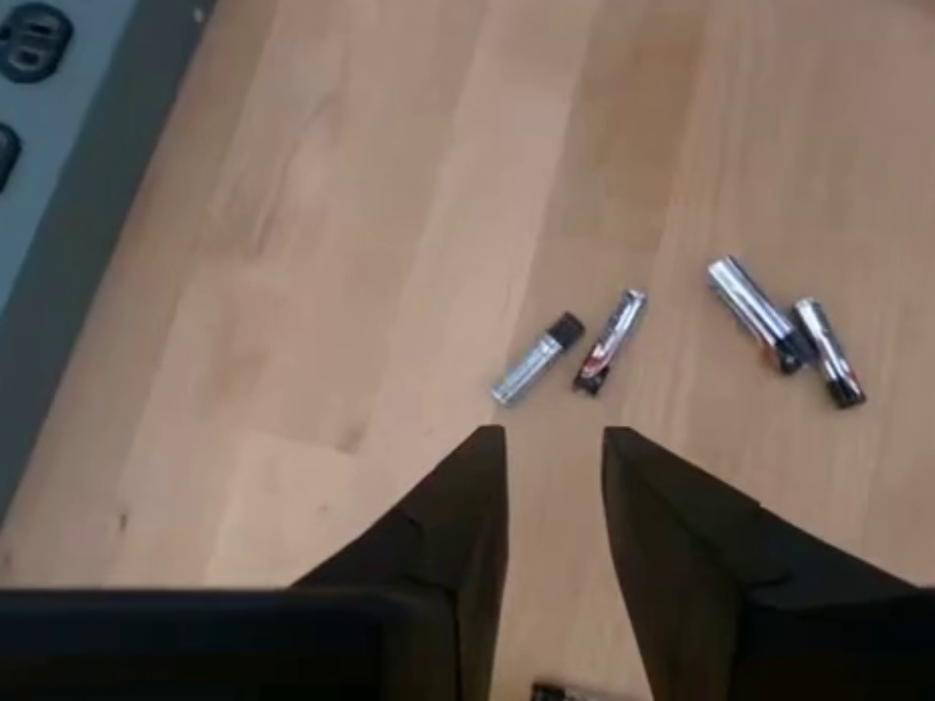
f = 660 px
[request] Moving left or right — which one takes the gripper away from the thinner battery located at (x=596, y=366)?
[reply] Left.
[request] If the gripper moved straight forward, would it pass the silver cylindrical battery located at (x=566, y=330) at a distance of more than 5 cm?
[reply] No.
